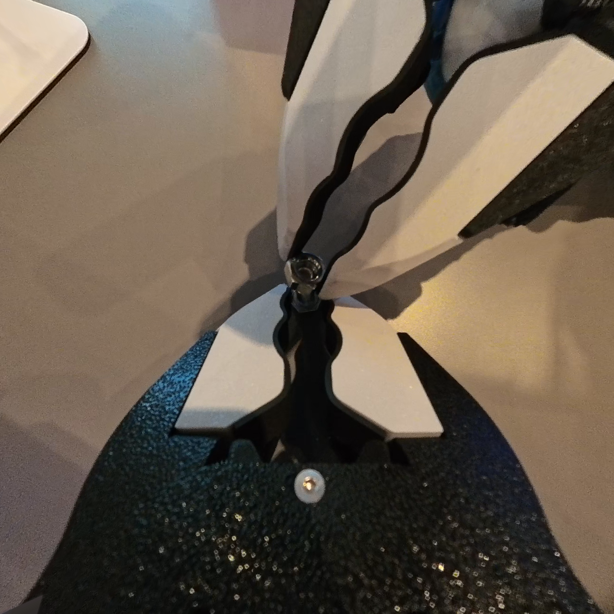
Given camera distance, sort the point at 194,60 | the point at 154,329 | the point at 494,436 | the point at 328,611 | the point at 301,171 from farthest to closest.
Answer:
the point at 194,60 > the point at 154,329 > the point at 301,171 > the point at 494,436 > the point at 328,611

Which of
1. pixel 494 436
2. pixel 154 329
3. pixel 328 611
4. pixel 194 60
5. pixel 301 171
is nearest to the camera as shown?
pixel 328 611

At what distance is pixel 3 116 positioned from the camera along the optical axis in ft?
0.60

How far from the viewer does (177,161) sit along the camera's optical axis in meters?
0.18

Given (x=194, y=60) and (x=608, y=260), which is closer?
(x=608, y=260)

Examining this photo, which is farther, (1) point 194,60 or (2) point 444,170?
(1) point 194,60

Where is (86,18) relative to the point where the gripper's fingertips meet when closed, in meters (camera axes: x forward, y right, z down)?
(0.069, -0.183, -0.229)

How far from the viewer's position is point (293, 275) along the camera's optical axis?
0.367 ft

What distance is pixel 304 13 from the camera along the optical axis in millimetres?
71

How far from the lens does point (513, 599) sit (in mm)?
38

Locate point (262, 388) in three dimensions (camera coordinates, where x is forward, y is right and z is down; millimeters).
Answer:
(73, -13, 23)

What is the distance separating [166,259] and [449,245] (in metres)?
0.15

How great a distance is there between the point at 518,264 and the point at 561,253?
0.03 m

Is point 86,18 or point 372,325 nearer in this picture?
point 372,325

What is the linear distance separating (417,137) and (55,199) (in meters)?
0.25

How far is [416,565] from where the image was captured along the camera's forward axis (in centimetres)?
4.1

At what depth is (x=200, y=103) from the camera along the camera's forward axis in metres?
0.19

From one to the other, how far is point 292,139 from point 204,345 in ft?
0.25

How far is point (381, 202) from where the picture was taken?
0.08 m

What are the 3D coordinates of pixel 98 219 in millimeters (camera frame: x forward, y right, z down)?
(165, -134, -56)

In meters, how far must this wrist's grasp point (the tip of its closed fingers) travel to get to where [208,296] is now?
0.06

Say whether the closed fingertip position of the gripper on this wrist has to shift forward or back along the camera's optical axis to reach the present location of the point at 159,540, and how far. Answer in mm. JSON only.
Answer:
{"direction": "back", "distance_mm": 101}

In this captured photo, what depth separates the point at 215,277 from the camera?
0.15 m

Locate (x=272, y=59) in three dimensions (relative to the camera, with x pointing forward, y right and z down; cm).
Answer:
(20.1, -2.7, -19.3)

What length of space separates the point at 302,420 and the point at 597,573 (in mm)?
148

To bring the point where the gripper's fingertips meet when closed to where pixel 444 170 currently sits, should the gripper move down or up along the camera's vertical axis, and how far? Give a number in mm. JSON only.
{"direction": "up", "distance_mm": 28}
